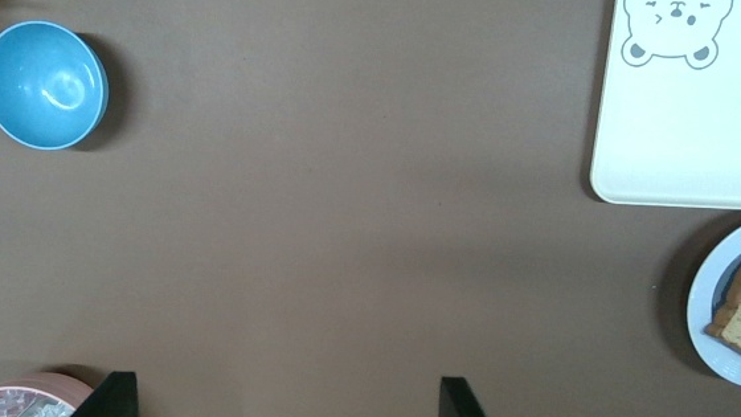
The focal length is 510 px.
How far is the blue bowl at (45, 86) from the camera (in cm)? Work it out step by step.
Physical size ~ 13.3 cm
Edges: (1, 127), (84, 43)
Size in the image = sqrt((84 - 1)**2 + (127 - 43)**2) = 118 px
Depth = focal length * physical size / size in the image = 510 * 13.3 / 118 = 57.5 cm
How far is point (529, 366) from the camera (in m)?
0.640
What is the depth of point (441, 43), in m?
0.572
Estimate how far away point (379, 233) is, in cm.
61.5
